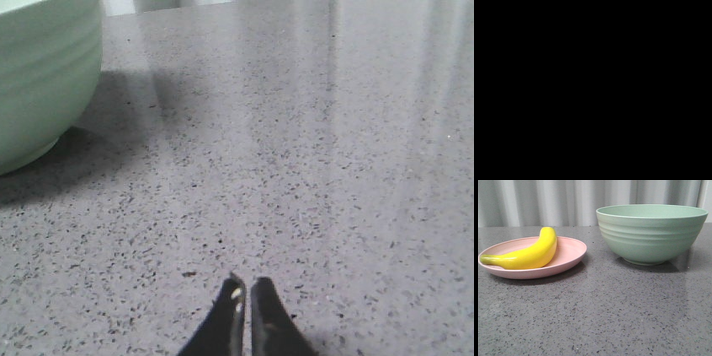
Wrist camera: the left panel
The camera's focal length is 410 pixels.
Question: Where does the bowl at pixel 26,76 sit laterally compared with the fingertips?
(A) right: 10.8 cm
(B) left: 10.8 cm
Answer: B

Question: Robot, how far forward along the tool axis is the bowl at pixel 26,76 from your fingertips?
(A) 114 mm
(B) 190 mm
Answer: A

